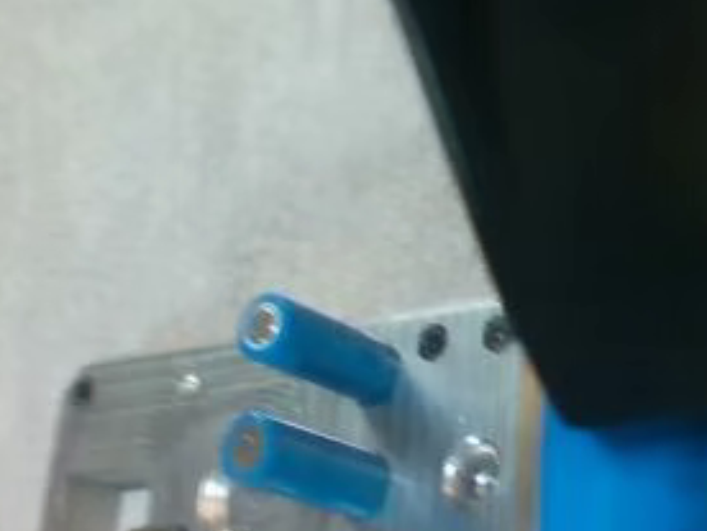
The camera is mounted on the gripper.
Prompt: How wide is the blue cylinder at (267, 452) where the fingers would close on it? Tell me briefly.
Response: roughly 1.6 centimeters

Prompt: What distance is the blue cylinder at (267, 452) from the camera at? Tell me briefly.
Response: 38.5 centimeters.

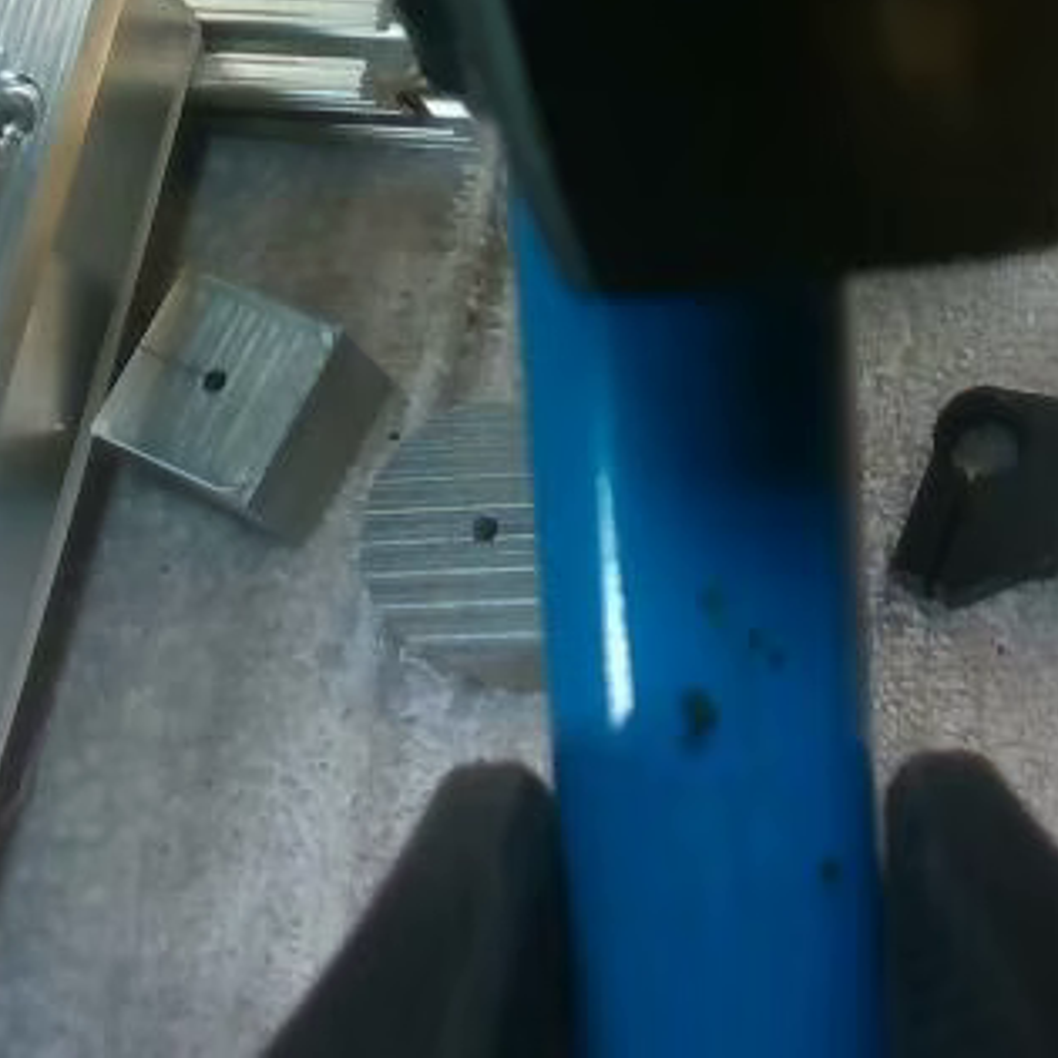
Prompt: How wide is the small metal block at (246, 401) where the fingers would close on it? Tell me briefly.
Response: roughly 4.7 centimeters

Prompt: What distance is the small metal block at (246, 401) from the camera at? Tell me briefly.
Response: 39.8 centimeters.

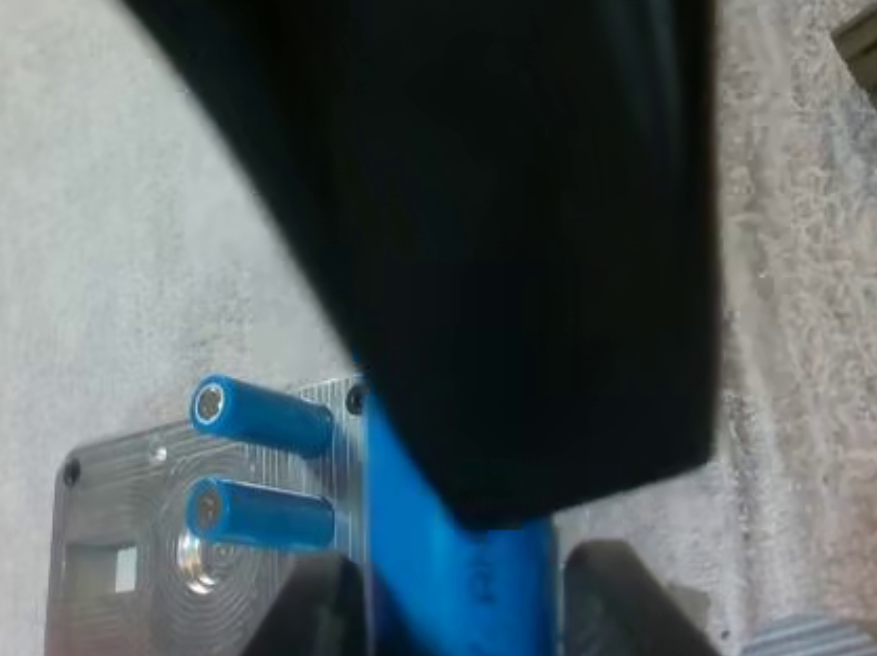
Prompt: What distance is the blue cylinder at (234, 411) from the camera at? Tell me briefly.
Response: 38.0 centimeters.

